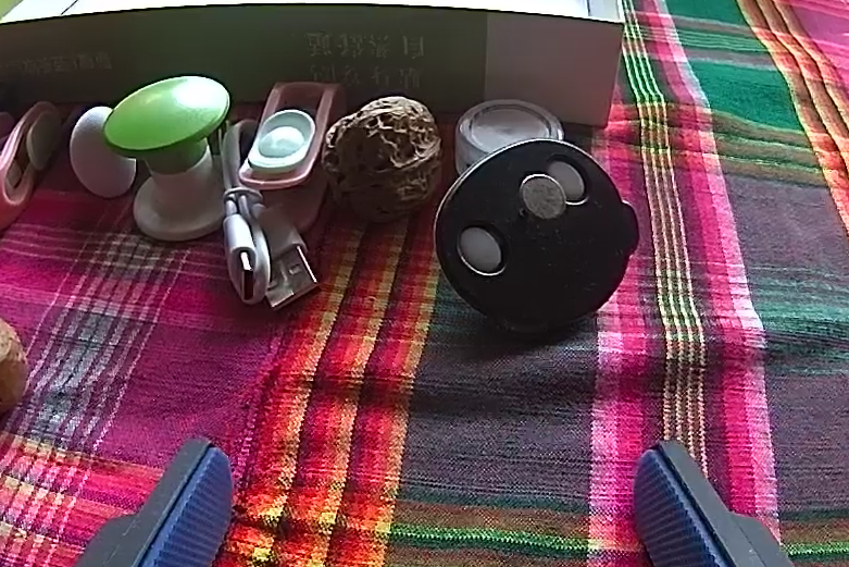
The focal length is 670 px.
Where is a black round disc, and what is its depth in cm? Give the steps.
Location: (533, 229)
Edge pixels: (468, 169), (603, 304)
Size in pixels = √((603 − 468)² + (304 − 169)²) = 191 px
Real size ≈ 4.1 cm
Depth = focal length × real size / size in pixels = 670 × 4.1 / 191 = 14.4 cm
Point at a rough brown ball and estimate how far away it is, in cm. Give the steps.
Location: (384, 157)
Edge pixels: (326, 176), (440, 142)
Size in pixels = √((440 − 326)² + (176 − 142)²) = 119 px
Real size ≈ 2.9 cm
Depth = focal length × real size / size in pixels = 670 × 2.9 / 119 = 16.3 cm
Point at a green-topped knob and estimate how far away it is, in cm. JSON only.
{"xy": [164, 119], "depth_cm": 15.1}
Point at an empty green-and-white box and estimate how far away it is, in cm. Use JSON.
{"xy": [279, 47], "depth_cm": 18.6}
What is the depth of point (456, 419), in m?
0.130
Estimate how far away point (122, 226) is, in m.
0.170
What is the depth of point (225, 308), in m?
0.150
